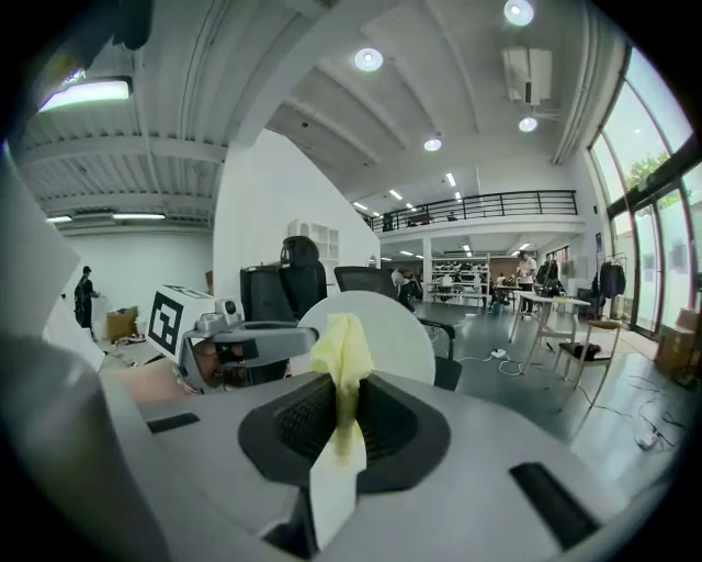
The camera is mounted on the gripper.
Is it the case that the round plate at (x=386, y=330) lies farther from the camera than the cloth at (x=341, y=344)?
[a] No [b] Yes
[b]

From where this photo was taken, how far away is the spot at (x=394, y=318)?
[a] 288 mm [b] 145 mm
[b]

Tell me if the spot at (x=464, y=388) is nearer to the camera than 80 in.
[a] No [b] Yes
[b]

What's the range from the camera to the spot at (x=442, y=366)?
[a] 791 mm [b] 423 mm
[a]

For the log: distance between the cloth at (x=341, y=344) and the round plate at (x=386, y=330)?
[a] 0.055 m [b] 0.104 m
[a]

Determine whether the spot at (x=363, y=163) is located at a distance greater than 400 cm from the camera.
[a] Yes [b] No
[a]

